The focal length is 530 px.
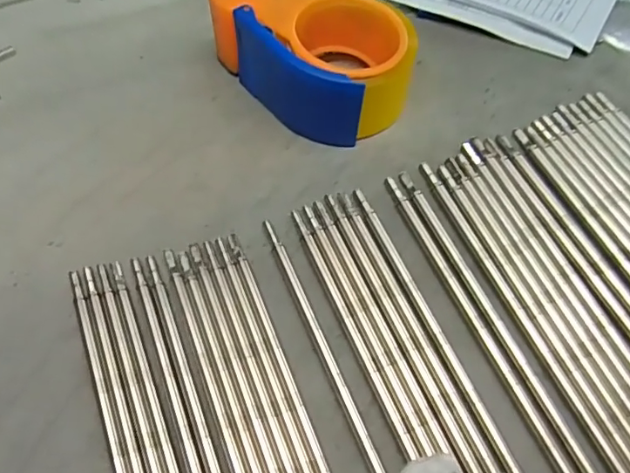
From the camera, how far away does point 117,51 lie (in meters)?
0.421

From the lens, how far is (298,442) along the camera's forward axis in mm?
267

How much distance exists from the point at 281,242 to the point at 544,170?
181mm

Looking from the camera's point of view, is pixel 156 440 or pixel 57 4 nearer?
pixel 156 440

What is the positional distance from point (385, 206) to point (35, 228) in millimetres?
225

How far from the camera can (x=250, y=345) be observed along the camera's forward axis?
29.5 cm

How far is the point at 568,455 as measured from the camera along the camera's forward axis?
264mm

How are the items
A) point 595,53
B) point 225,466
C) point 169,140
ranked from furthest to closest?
point 595,53 > point 169,140 > point 225,466

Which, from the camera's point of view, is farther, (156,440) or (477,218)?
(477,218)

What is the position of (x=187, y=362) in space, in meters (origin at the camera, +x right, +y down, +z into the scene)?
(-0.070, 0.070, 0.290)

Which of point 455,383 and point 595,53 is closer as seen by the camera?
point 455,383

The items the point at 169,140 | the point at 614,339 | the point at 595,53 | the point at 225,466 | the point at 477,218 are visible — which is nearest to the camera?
the point at 225,466

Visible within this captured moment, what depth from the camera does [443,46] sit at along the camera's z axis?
42.2 cm

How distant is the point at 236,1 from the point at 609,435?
34.1 cm

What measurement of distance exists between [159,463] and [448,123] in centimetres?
28.7

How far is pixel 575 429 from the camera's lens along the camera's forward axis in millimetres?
271

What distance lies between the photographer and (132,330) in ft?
0.983

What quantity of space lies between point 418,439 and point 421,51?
29.2 cm

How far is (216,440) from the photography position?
0.885ft

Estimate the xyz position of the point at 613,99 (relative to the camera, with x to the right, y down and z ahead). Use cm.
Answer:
(21.6, -9.9, 38.8)

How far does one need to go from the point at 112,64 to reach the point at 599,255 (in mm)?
370

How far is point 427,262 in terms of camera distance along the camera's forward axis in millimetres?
322

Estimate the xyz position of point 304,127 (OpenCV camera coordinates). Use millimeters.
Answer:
(-7, -75, 373)
